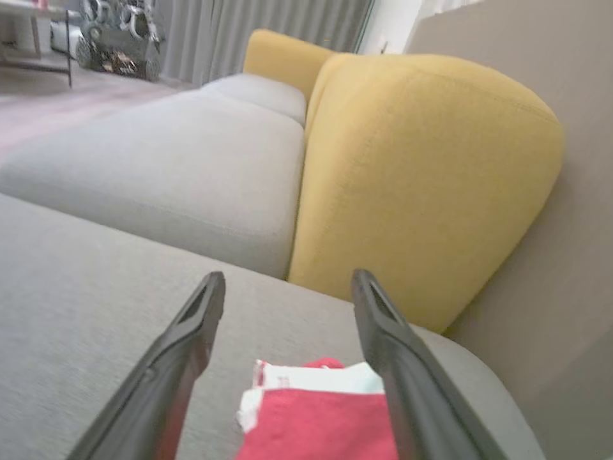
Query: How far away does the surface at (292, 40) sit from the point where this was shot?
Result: approx. 2.61 m
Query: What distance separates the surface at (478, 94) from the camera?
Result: approx. 0.42 m
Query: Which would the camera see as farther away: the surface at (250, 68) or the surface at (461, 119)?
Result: the surface at (250, 68)
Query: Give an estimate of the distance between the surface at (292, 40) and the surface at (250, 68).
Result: approx. 0.40 m
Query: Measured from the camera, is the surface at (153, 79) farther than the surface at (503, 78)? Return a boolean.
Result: true
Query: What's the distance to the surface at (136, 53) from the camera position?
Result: approx. 2.83 m
